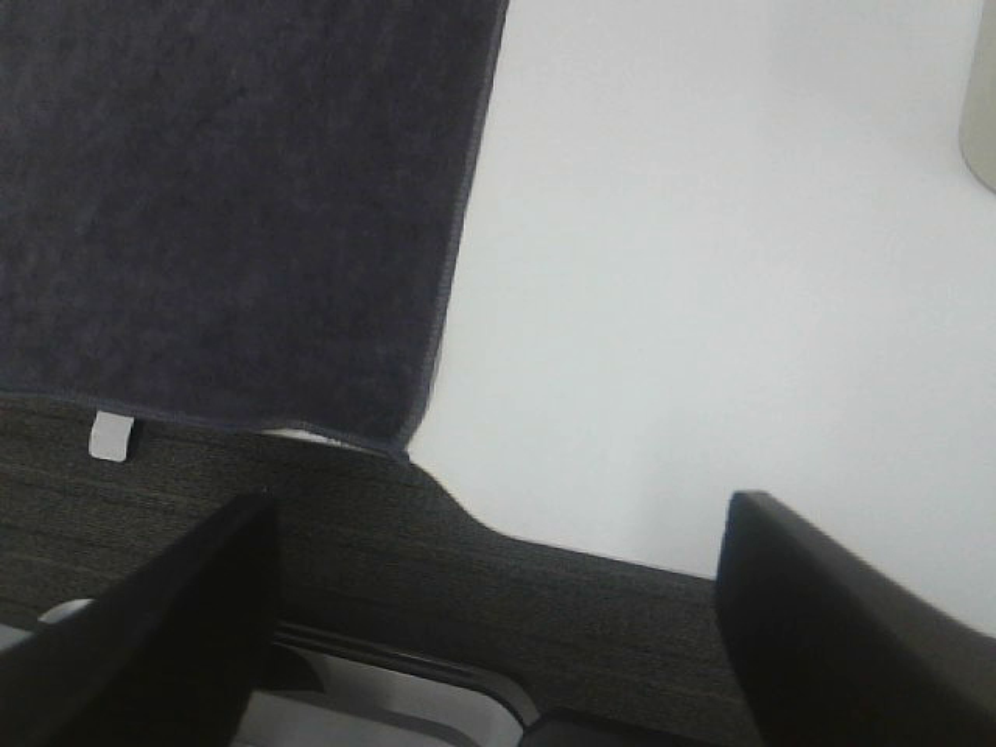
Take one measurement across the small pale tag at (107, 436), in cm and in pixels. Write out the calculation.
True size ≈ 5.6 cm
Edges: (91, 433), (128, 441)
Size in the image = sqrt((128 - 91)^2 + (441 - 433)^2) = 38 px
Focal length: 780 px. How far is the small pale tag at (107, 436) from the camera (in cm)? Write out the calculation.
Depth = focal length * true size / size in the image = 780 * 5.6 / 38 = 114.9 cm
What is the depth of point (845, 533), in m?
0.318
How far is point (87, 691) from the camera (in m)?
0.068
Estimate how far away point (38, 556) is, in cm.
112.2
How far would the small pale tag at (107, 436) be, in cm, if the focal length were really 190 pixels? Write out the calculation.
Depth = focal length * true size / size in the image = 190 * 5.6 / 38 = 28.0 cm
